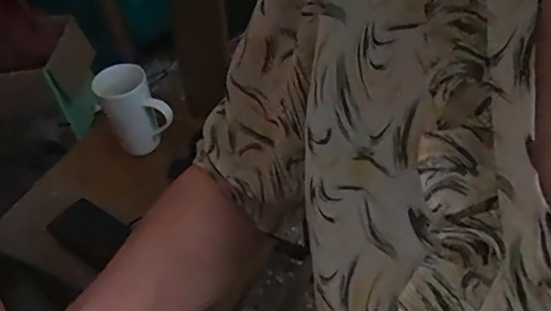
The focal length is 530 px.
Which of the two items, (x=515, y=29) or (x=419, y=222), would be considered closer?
(x=515, y=29)

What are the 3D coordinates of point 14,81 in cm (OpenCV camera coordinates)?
(-67.9, -19.3, 138.1)

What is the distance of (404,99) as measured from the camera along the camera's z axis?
0.818 feet

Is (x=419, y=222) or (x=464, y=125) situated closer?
(x=464, y=125)

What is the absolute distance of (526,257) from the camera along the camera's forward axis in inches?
8.05

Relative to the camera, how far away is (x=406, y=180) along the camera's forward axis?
0.821 ft

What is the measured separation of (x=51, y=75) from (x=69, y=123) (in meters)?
0.144

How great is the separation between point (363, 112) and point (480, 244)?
8.4 centimetres

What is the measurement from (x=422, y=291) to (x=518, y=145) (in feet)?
0.256

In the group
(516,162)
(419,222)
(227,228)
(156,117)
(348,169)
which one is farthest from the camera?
(156,117)

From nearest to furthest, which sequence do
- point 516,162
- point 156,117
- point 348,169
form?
point 516,162
point 348,169
point 156,117

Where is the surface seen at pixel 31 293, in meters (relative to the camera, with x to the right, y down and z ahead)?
(-0.364, 0.206, 0.791)

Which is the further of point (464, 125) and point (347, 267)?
point (347, 267)

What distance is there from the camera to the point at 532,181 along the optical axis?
0.631 feet

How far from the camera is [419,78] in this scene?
246mm

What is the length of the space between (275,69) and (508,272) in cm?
18.6

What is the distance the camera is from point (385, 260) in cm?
26.0

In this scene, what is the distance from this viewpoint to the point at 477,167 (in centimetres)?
21.4

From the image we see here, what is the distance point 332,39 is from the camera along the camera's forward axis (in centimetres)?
27.4

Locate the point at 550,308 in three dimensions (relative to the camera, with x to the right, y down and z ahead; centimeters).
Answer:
(10.3, 5.7, 19.9)

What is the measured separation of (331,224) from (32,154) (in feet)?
4.350

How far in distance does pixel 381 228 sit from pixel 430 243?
27 mm

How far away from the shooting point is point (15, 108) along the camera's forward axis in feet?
4.571
